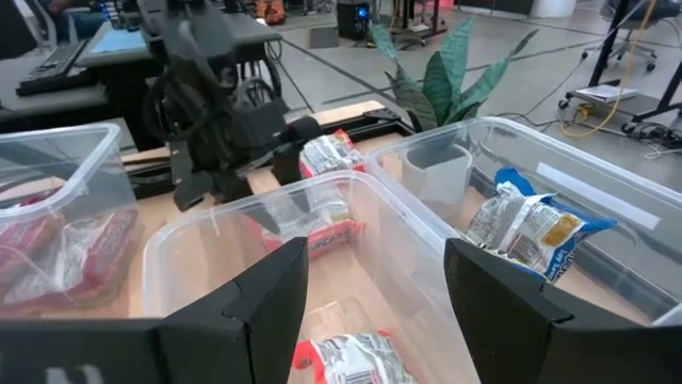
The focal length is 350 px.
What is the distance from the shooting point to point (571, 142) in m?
2.280

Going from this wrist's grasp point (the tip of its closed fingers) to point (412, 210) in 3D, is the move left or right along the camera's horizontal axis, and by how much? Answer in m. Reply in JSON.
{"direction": "right", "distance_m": 0.041}

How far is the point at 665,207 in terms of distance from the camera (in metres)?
0.272

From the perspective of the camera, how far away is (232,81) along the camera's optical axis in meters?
0.319

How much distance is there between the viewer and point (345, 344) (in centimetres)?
20.5

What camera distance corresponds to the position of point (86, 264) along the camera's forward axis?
369 mm

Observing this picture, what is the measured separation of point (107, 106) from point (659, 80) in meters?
3.727

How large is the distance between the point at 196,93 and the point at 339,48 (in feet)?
15.132

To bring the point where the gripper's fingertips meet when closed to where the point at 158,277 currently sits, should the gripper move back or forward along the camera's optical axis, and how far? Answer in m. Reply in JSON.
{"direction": "forward", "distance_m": 0.115}

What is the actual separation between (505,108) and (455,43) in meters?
2.643

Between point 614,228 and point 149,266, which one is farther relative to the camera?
point 614,228

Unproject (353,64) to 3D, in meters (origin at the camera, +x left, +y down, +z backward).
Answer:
(-0.077, -1.462, -3.943)

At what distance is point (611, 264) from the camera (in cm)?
32.4

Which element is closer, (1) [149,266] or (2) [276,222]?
(1) [149,266]

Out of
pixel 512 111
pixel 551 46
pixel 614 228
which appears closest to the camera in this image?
pixel 614 228

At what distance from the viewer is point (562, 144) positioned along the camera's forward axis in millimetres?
340

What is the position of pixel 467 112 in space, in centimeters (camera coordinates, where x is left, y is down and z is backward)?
(-14.1, -9.3, -40.2)

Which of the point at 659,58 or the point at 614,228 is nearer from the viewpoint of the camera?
the point at 614,228

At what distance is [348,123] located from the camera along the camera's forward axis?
70.5cm

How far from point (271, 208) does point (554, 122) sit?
274.5cm

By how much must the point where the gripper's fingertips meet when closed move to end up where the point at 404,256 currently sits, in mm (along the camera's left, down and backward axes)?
(-40, 37, -191)

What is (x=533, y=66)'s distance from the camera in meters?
3.575

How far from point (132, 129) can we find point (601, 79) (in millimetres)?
3408

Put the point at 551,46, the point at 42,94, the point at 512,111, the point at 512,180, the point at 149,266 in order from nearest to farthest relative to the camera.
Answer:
the point at 149,266
the point at 512,180
the point at 42,94
the point at 512,111
the point at 551,46

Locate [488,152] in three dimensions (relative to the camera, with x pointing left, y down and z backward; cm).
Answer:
(-17.0, -4.9, -41.4)

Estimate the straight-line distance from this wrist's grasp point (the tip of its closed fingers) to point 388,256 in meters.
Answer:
0.228
